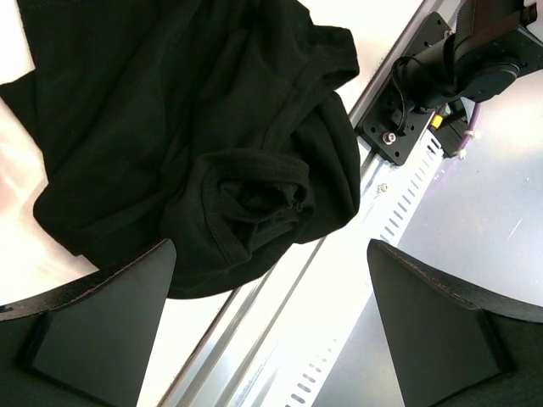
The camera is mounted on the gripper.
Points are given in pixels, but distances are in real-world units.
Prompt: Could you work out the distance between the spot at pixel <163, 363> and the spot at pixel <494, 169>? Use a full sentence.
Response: The distance separating the spot at pixel <163, 363> and the spot at pixel <494, 169> is roughly 463 mm.

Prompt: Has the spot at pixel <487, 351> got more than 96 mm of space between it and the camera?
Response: No

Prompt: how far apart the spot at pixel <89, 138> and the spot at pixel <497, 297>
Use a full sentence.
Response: The vector from the spot at pixel <89, 138> to the spot at pixel <497, 297> has a length of 251 mm.

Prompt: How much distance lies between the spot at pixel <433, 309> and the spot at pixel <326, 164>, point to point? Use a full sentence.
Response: The segment joining the spot at pixel <433, 309> and the spot at pixel <326, 164> has a length of 212 mm.

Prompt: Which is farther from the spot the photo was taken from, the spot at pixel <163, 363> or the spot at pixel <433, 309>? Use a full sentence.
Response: For the spot at pixel <163, 363> versus the spot at pixel <433, 309>, the deeper object is the spot at pixel <163, 363>.

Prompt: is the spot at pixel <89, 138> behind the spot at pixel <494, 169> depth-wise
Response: No

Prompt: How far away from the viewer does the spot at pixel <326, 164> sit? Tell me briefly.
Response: The spot at pixel <326, 164> sits 290 mm from the camera.

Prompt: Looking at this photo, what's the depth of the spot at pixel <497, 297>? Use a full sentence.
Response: Looking through the camera, the spot at pixel <497, 297> is about 84 mm away.

